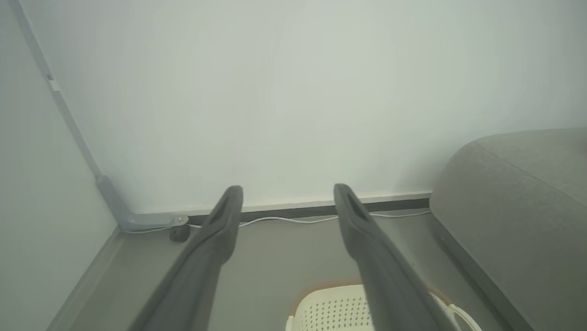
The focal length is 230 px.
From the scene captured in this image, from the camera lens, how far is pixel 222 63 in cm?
54.5

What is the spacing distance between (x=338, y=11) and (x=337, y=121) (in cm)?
26.0

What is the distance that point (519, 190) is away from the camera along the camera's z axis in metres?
0.412

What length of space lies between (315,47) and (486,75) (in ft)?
1.572

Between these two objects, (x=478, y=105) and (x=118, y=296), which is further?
(x=478, y=105)

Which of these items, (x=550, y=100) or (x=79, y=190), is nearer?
(x=79, y=190)

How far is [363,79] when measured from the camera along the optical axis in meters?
0.593

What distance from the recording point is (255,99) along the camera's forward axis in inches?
23.46

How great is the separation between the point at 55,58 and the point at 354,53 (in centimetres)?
69.3

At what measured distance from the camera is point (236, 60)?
1.790 ft

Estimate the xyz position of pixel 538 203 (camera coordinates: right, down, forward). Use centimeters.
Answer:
(43.1, 6.5, 37.8)

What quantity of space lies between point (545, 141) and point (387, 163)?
1.197 ft

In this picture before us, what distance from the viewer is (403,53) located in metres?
0.567

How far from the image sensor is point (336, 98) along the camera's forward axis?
2.012 feet

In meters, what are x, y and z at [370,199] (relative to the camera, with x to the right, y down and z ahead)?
(0.273, 0.118, 0.798)

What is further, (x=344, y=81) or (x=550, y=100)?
(x=550, y=100)

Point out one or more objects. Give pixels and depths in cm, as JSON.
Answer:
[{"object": "basket", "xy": [329, 310], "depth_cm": 45.5}]

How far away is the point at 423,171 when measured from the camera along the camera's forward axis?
0.767 metres
